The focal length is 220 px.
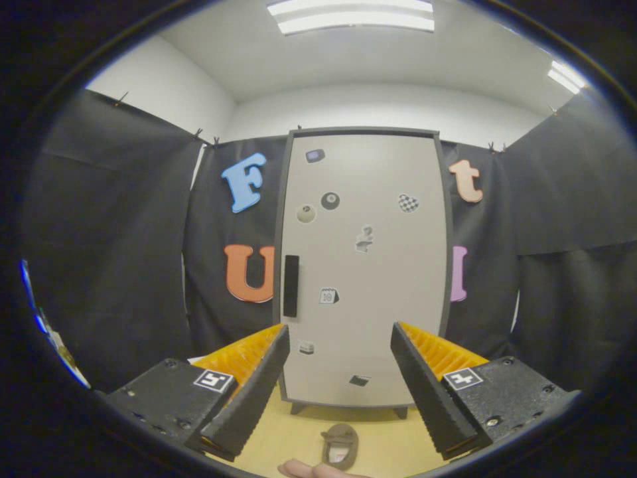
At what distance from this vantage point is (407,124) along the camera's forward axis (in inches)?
49.67

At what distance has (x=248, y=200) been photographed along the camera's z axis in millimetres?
1120

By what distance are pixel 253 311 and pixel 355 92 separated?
1961 mm

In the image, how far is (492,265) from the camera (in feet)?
2.739

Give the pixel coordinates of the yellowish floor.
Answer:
(302, 435)

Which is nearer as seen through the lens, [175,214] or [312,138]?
[312,138]

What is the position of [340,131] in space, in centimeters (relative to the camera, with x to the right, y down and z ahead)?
(5.1, -31.8, 49.2)

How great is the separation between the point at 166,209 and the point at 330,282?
3.825ft

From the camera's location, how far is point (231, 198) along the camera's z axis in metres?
1.155

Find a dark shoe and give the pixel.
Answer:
[340,446]

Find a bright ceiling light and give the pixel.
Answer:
[350, 16]

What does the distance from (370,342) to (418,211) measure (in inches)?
13.79

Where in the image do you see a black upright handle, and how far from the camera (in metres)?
[290,285], 0.471 metres

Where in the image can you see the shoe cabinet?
(369,265)

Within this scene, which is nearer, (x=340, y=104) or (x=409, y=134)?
(x=409, y=134)

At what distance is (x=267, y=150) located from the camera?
3.800 feet

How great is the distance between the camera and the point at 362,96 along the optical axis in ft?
4.514

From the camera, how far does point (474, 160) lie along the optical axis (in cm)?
95.1

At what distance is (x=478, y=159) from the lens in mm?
939

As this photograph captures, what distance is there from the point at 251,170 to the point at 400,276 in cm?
105.9

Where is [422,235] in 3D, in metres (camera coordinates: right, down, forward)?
(0.219, -0.011, 0.425)

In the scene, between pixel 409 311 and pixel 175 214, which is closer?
pixel 409 311
